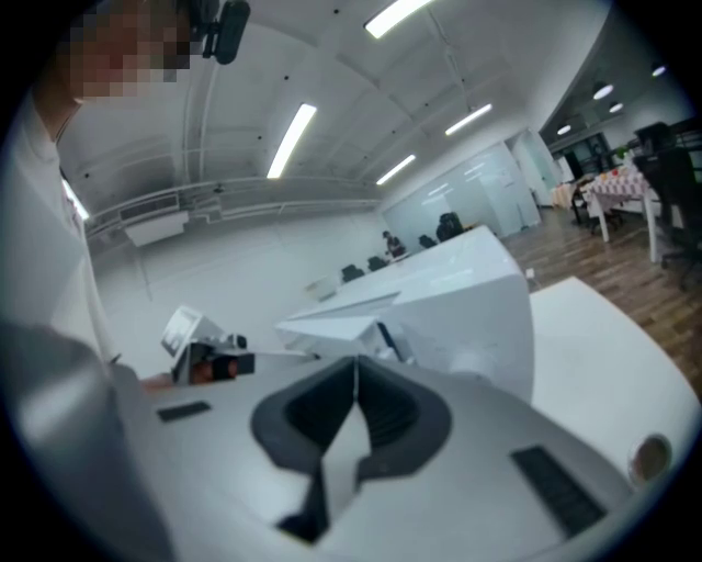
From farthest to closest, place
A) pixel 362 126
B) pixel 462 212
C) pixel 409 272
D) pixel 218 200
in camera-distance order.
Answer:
pixel 462 212 > pixel 362 126 > pixel 218 200 > pixel 409 272

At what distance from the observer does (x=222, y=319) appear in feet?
7.61

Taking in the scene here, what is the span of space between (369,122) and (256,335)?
16.452 feet

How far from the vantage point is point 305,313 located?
1.123ft

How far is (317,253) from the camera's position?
384.0 cm

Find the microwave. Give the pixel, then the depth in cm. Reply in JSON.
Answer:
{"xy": [460, 296], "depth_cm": 9.8}

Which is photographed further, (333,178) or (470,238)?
(333,178)

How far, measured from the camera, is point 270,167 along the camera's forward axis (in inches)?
76.35

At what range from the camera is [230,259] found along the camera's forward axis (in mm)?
2653

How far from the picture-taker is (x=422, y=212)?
487.3 centimetres

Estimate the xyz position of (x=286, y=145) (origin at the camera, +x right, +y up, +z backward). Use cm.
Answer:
(-87.0, 167.2, -170.1)

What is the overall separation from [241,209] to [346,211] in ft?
10.09

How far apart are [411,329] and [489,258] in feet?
0.29

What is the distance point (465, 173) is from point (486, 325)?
549.3cm

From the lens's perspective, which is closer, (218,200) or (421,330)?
(421,330)

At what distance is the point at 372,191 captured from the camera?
550.9 centimetres

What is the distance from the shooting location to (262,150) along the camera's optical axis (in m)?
2.41

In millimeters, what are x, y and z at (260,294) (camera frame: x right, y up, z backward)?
(-1768, -353, -2839)
